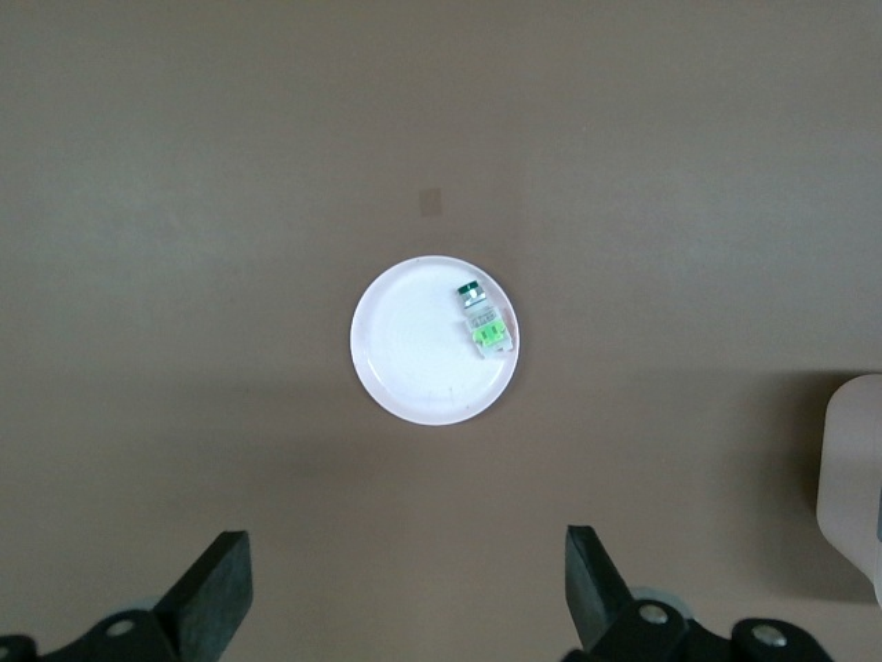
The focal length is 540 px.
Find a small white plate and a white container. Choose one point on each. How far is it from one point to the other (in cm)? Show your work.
Small white plate: pixel (421, 366), depth ~ 60.1 cm
White container: pixel (849, 490), depth ~ 51.4 cm
Difference in the image plane ~ 43.5 cm
Depth difference = 60.1 - 51.4 = 8.7 cm
Distance = sqrt(difference in the image plane**2 + depth difference**2) = sqrt(43.5**2 + 8.7**2) = 44.4 cm
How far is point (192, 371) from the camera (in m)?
0.620
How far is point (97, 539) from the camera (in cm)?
64.5
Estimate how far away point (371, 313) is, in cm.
59.5
